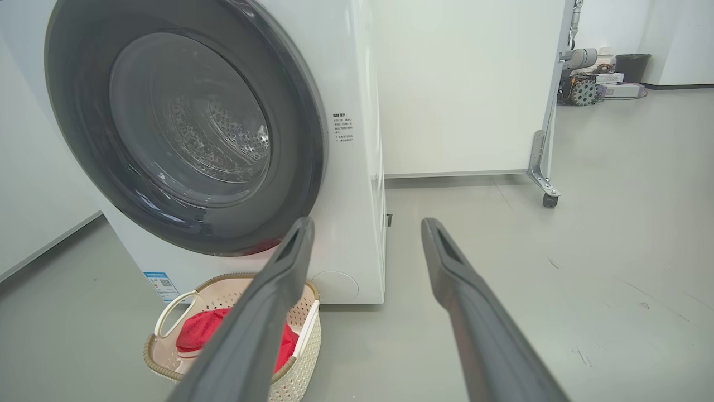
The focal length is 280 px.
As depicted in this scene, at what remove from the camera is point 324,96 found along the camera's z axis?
413mm

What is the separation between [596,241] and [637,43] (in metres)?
2.994

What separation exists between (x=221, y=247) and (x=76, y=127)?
1.039ft

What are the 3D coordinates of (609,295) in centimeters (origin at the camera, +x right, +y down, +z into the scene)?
(59.2, 17.3, 61.2)

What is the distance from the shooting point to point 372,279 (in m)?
0.605

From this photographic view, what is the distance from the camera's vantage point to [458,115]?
976mm

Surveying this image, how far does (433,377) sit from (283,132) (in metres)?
0.515

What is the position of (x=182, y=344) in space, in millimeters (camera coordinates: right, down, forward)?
(-292, 204, 446)

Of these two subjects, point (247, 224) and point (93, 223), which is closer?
point (247, 224)

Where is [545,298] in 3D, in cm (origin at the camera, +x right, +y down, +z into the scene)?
(44.6, 18.1, 63.3)

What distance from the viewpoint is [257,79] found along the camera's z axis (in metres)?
0.381

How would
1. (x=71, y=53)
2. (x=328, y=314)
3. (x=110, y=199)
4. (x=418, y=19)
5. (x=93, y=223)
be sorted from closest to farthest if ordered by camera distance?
(x=71, y=53), (x=110, y=199), (x=328, y=314), (x=418, y=19), (x=93, y=223)

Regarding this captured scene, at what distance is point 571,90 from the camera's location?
211.9cm

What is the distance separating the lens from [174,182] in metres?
0.543

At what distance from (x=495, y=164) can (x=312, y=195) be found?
0.882 meters

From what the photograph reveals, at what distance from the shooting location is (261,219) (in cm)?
49.2

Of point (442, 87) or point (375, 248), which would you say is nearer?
point (375, 248)

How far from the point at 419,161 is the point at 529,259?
0.536 meters

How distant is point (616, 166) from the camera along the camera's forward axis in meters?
1.150

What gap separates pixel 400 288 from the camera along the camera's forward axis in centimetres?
72.0

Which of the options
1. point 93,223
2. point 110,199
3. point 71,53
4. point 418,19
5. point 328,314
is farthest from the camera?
point 93,223

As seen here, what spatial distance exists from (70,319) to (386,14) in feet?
4.319

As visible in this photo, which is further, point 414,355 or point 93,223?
point 93,223
